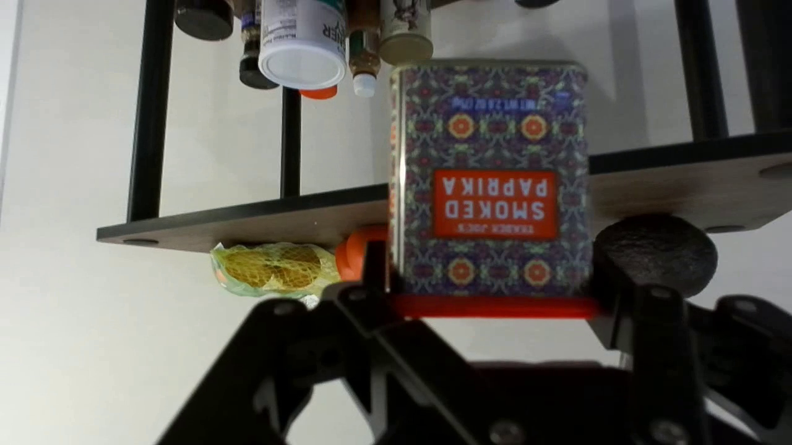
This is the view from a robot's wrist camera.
### If you measured straight from the netted bag near [278, 269] to the patterned smoked paprika tin near [491, 148] with a ruler, what would you get? Use inches.
~15.7 in

### closer one? the netted bag / the patterned smoked paprika tin
The patterned smoked paprika tin

### For a two-finger grasp, how wide is the patterned smoked paprika tin? Use inches.
~2.4 in

